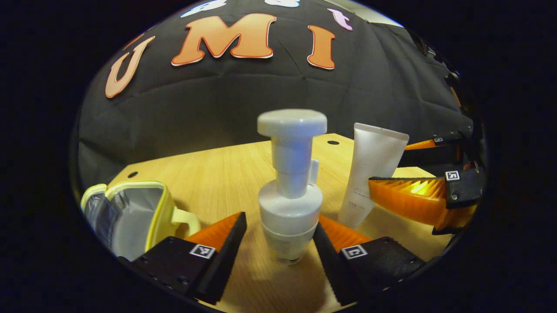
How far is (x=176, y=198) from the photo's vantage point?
0.252 metres

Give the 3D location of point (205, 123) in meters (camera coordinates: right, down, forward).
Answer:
(-0.270, -0.154, 0.457)

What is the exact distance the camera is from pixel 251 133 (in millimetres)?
551

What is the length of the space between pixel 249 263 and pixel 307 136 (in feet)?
0.635

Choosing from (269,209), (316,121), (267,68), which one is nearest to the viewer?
(316,121)

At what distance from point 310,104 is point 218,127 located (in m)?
0.401

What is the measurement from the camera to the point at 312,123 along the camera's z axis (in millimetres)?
62

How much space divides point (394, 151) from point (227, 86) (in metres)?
0.515

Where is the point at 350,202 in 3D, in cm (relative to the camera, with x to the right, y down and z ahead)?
(9.5, 6.4, 15.5)

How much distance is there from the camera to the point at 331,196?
26.3 centimetres

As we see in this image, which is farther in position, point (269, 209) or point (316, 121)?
point (269, 209)

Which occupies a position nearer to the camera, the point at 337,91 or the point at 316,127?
the point at 316,127

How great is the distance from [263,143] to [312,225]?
19.92 inches

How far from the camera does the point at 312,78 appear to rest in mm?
494

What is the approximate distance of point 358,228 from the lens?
0.177 metres

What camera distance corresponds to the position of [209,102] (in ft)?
1.374

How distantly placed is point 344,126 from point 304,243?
711 millimetres

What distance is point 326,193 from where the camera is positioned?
27.4 cm

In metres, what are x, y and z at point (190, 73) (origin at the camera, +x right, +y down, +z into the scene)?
(-0.305, -0.343, 0.323)

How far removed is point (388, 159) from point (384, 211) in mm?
171

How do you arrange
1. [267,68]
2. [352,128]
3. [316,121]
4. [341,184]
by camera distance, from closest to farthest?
[316,121], [341,184], [267,68], [352,128]

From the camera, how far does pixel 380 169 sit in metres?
0.120

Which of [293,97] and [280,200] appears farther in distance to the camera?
[293,97]
